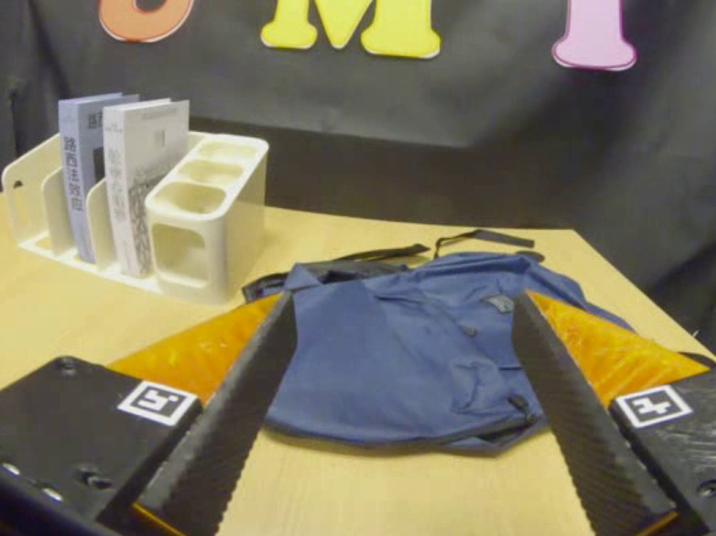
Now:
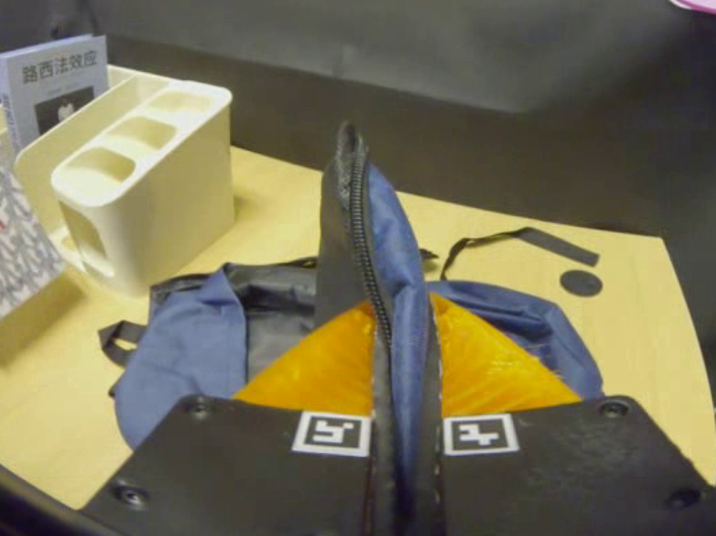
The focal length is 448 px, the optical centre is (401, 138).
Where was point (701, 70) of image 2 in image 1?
[583, 105]
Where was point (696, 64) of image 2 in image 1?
[579, 102]
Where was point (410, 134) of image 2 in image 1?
[382, 170]
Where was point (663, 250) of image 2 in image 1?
[576, 234]
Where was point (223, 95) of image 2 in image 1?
[261, 144]
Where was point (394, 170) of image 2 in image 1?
[370, 197]
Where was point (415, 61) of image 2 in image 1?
[385, 116]
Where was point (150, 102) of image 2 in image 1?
[197, 150]
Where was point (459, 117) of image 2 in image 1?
[420, 154]
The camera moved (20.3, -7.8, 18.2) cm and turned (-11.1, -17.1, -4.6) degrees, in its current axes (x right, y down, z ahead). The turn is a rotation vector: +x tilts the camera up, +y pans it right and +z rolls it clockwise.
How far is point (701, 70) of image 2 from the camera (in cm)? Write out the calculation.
In image 1: (583, 105)
Lens distortion: too large to triangulate
Depth ~ 44.1 cm
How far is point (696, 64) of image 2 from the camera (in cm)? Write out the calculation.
In image 1: (579, 102)
Lens distortion: too large to triangulate
Depth ~ 44.3 cm
